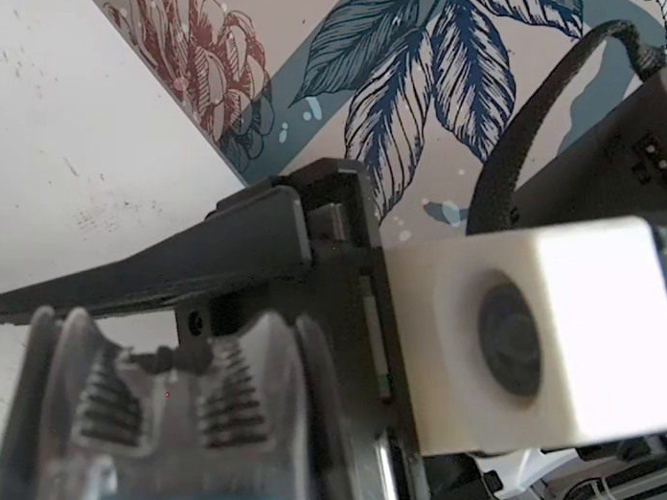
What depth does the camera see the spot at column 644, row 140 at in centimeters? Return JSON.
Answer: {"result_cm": 20}
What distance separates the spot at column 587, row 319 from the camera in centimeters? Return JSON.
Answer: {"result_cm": 12}
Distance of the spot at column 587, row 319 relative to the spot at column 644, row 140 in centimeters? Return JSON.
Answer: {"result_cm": 10}
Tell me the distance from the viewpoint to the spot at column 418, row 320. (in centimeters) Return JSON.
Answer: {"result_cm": 16}
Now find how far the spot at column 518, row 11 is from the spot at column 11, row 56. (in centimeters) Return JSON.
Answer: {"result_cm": 50}
